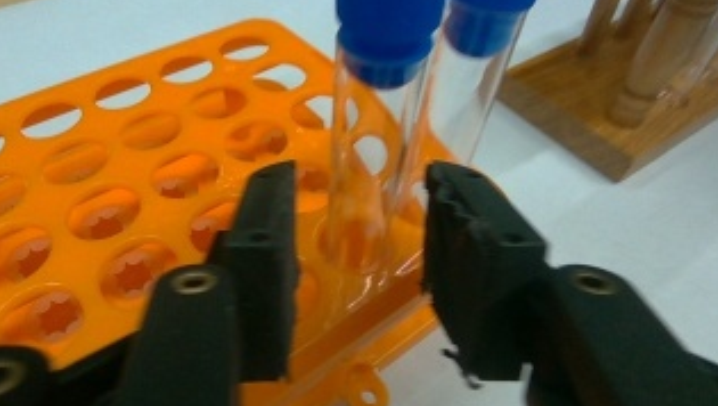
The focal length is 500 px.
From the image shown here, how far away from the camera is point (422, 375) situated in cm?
14.9

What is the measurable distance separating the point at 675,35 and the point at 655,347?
0.156 m

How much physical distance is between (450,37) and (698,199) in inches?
6.57

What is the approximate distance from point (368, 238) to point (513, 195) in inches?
4.69

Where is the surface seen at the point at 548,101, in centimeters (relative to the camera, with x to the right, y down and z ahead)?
(7.9, -4.3, 21.5)

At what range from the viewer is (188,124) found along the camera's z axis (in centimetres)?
14.3

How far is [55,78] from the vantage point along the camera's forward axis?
0.752ft

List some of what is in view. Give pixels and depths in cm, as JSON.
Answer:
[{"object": "orange rack", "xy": [49, 210], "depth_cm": 11.9}]

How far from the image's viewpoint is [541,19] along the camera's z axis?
0.952 feet

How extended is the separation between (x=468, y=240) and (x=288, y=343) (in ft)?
0.110

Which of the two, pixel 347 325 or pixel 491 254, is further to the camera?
pixel 347 325

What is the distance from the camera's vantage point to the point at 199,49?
6.64 inches

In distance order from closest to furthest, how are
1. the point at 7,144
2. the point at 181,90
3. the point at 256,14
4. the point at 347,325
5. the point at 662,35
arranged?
the point at 347,325 → the point at 7,144 → the point at 181,90 → the point at 662,35 → the point at 256,14

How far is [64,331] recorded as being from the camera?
103 millimetres

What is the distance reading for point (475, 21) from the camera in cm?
8.3

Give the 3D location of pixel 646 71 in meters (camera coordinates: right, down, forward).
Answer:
(0.105, -0.049, 0.190)

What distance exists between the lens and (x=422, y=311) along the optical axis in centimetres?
14.3

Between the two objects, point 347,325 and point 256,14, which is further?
point 256,14
